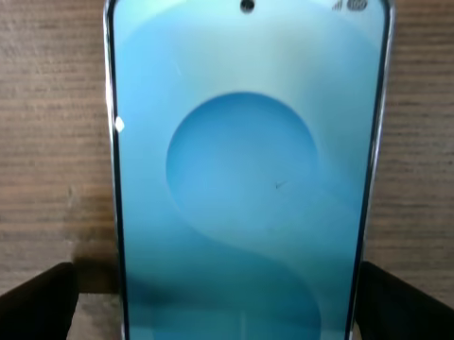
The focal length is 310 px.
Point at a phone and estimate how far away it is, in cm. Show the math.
Location: (247, 76)
Endpoints: (113, 170), (374, 170)
Size in pixels = 374 - 113 = 261 px
True size ~ 6.9 cm
Distance from the camera = focal length * true size / size in pixels = 310 * 6.9 / 261 = 8.2 cm
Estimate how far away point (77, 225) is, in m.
0.095
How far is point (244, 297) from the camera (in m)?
0.087
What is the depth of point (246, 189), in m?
0.080
